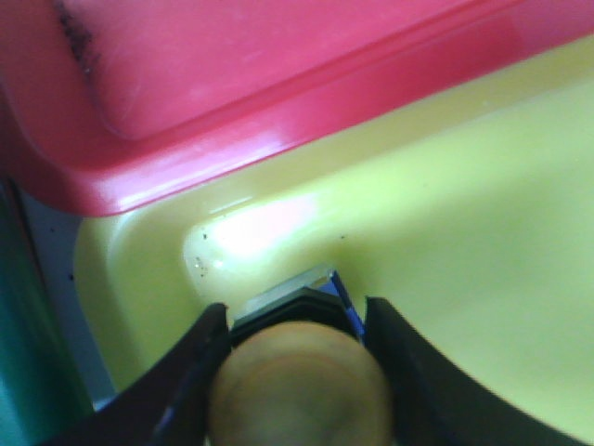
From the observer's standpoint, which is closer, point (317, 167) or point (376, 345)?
point (376, 345)

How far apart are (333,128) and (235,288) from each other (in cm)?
7.5

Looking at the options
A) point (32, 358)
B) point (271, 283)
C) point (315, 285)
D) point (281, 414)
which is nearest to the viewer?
point (281, 414)

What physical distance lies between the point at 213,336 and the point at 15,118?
0.095 meters

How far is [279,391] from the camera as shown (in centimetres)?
8.8

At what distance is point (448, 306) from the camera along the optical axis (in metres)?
0.164

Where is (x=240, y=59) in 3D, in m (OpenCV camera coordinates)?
(-0.019, -0.054, 0.161)

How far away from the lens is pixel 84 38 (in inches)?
6.57

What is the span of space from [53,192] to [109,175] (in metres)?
0.018

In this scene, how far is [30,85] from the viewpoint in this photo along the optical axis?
14.6cm

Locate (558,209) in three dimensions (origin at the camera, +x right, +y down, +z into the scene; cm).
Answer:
(8.9, -0.1, 15.5)

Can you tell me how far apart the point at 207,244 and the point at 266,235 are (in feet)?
0.075

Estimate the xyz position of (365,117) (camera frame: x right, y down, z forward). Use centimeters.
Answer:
(2.0, -2.7, 12.9)

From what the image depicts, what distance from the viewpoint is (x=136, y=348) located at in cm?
14.9

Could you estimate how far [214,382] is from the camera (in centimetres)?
9.3

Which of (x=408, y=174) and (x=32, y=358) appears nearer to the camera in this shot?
(x=32, y=358)

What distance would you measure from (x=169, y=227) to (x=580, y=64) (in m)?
0.142

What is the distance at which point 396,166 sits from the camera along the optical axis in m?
0.159

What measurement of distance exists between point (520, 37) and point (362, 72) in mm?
42

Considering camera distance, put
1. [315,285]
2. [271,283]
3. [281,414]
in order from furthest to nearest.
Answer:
[271,283], [315,285], [281,414]

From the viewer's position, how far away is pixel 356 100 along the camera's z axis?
129 mm

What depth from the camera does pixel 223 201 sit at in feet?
0.524
